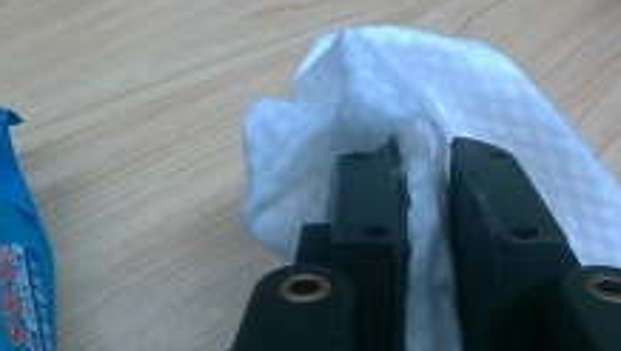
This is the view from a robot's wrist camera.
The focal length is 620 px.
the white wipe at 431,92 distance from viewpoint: 10 centimetres.
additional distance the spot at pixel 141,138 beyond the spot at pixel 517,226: 11 centimetres.
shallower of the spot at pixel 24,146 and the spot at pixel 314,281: The spot at pixel 314,281.
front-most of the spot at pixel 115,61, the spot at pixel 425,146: The spot at pixel 425,146.
